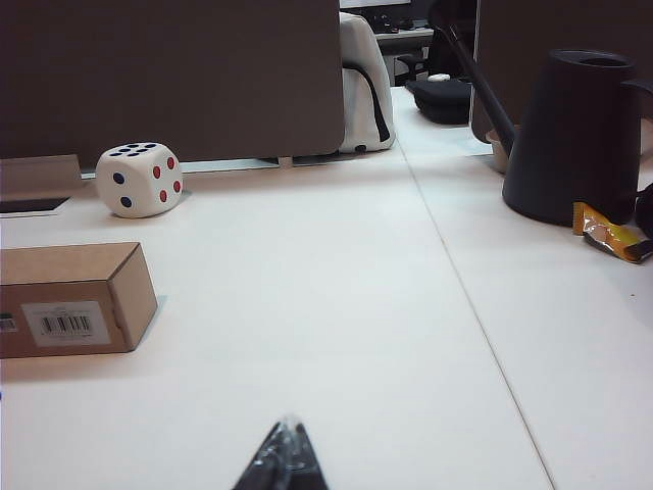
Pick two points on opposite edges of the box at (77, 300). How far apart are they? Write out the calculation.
True size ≈ 8.9 cm
Edges: (74, 245), (80, 354)
Size in the image = √((80 − 74)² + (354 − 245)²) = 109 px
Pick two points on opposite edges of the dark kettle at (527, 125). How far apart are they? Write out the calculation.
True size ≈ 16.8 cm
Edges: (504, 198), (551, 51)
Size in the image = √((551 − 504)² + (198 − 51)²) = 154 px
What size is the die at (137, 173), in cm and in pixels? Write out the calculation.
True size ≈ 10.5 cm
Edges: (133, 143), (145, 217)
Size in the image = √((145 − 133)² + (217 − 143)²) = 75 px
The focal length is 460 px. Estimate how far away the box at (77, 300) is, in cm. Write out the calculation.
Distance = focal length × true size / size in the image = 460 × 8.9 / 109 = 37.6 cm
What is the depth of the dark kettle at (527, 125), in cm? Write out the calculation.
Distance = focal length × true size / size in the image = 460 × 16.8 / 154 = 50.2 cm
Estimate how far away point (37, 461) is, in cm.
28.0
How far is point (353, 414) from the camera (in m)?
0.297
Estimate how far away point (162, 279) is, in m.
0.465
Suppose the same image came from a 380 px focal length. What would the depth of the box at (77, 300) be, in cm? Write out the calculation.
Distance = focal length × true size / size in the image = 380 × 8.9 / 109 = 31.0 cm
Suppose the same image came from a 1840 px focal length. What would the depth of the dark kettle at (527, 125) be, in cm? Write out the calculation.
Distance = focal length × true size / size in the image = 1840 × 16.8 / 154 = 200.7 cm
